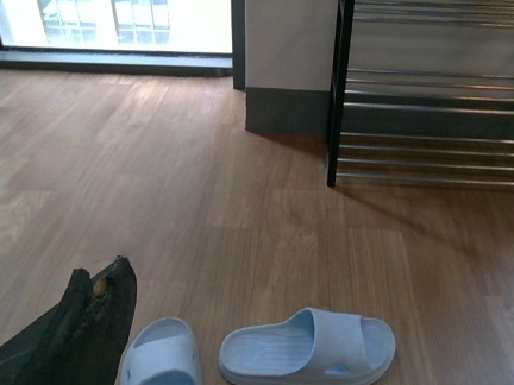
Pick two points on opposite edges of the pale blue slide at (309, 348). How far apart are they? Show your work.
Actual size ~ 23.2 cm
Endpoints: (223, 345), (394, 352)
Size in pixels = sqrt((394 - 223)**2 + (352 - 345)**2) = 171 px
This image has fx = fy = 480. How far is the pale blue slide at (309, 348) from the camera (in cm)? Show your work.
Depth = focal length * actual size / size in pixels = 480 * 23.2 / 171 = 65.1 cm
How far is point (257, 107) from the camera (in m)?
1.160
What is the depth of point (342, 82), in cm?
90.0
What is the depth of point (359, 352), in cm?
62.3
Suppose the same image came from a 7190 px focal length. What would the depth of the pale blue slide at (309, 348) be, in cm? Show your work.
Depth = focal length * actual size / size in pixels = 7190 * 23.2 / 171 = 975.5 cm
